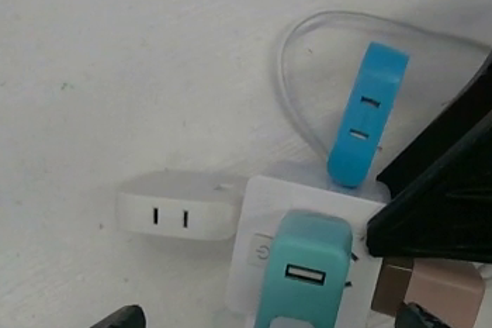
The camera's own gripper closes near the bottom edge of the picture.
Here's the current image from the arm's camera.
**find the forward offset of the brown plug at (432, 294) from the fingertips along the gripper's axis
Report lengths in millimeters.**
47mm

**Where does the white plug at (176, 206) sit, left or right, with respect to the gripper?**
left

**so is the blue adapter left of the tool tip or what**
no

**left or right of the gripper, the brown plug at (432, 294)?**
right

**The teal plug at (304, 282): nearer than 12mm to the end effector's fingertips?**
no

